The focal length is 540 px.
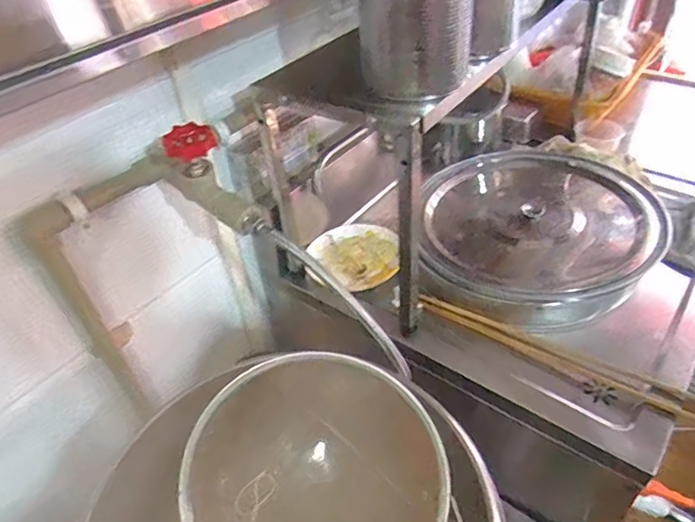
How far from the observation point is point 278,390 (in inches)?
21.12

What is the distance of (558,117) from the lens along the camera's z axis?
1.180 m

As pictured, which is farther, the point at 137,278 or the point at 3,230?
the point at 137,278

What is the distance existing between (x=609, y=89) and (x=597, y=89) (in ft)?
0.084

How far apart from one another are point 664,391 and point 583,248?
0.231 metres

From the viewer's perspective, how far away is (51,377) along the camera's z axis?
2.354ft

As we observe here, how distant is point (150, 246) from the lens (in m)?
0.741

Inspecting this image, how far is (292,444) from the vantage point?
20.98 inches

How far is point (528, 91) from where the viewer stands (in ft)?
3.870

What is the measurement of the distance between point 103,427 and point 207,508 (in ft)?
1.319

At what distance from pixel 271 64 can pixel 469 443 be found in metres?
0.591

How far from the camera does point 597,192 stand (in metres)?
0.959

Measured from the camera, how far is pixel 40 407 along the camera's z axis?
0.725 m

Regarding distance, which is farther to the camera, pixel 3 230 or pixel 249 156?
pixel 249 156

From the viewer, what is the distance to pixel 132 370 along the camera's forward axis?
79.2 centimetres

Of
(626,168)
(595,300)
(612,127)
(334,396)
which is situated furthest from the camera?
(612,127)

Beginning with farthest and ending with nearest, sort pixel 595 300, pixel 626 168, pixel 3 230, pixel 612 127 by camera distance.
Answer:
pixel 612 127
pixel 626 168
pixel 595 300
pixel 3 230

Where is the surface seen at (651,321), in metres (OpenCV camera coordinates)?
(0.518, 0.103, 0.916)

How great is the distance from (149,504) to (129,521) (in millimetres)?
27

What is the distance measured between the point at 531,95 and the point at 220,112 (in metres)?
0.744

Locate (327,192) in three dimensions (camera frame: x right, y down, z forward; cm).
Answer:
(-5.3, -18.0, 140.5)

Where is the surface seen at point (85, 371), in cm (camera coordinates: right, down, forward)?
(-36.4, 15.4, 74.5)

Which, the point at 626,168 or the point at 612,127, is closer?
the point at 626,168
